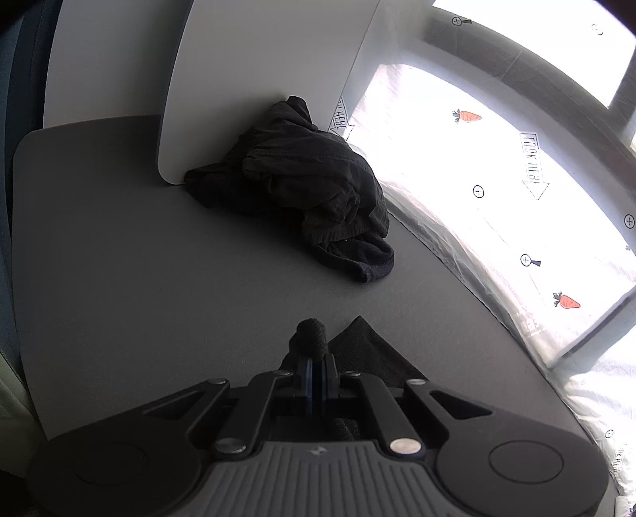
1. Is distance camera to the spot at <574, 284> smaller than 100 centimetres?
yes
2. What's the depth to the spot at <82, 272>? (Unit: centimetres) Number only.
27
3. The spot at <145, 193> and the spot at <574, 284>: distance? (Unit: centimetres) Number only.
85
